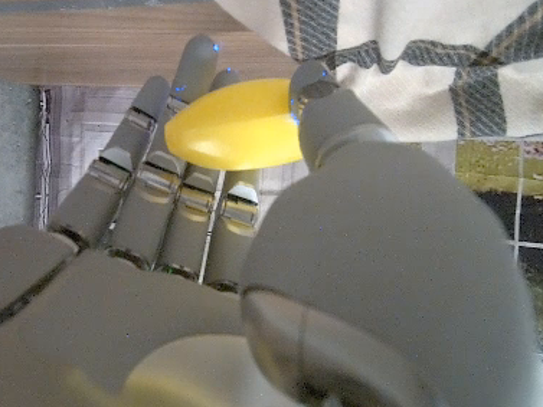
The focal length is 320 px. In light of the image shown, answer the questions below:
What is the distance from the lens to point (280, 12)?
0.232 meters

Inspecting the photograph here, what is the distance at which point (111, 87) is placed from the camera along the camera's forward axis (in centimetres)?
48.8

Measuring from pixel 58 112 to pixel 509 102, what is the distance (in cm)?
63.0

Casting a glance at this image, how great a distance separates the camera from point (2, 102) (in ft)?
1.578

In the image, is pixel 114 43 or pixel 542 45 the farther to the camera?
pixel 114 43

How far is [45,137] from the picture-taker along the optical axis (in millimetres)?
521

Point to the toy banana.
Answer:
[236,125]

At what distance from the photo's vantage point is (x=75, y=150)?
515 mm

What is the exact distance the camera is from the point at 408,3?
22.2cm

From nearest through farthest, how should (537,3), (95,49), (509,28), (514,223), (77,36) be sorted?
(537,3), (509,28), (77,36), (95,49), (514,223)

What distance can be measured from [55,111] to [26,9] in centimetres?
32.7

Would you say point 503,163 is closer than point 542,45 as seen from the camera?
No

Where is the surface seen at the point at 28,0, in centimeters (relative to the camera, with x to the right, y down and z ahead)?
(-20.1, -15.7, 22.8)

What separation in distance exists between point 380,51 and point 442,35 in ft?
0.137

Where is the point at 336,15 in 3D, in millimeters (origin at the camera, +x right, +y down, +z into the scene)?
(44, -126, 244)

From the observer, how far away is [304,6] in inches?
9.15

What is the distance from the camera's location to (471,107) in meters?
0.368

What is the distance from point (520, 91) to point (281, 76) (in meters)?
0.230
